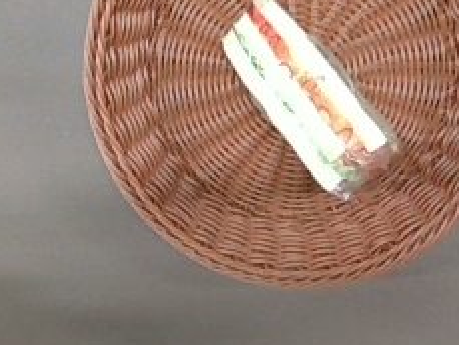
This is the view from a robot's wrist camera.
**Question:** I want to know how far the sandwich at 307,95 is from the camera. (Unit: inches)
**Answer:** about 19.0 in

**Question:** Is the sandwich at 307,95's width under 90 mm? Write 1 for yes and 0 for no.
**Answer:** 1

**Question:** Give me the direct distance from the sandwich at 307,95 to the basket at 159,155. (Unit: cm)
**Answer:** about 13.7 cm

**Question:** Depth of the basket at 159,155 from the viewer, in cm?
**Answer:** about 56.9 cm

